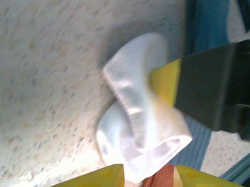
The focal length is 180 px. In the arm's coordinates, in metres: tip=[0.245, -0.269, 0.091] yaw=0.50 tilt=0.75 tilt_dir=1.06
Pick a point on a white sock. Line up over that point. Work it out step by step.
White sock: pixel (137, 123)
Going straight down, the gripper lands at: (93, 140)
Offset right in the picture ≈ 0.027 m
Offset up in the picture ≈ 0.017 m
Picture right, in the arm's axes = (cos(yaw), sin(yaw)) = (cos(0.50), sin(0.50)) = (0.878, 0.479)
Picture up, in the arm's axes = (-sin(yaw), cos(yaw)) = (-0.479, 0.878)
Move = offset right × picture right + offset up × picture up = 0.027 × (0.878, 0.479) + 0.017 × (-0.479, 0.878) = (0.016, 0.028) m
Target = tip + move = (0.245, -0.269) + (0.016, 0.028) = (0.261, -0.241) m
Distance to move = √(0.016² + 0.028²) = 0.032 m
Lined up before moving (within 0.02 m)? 0.032 ≥ 0.02, so no
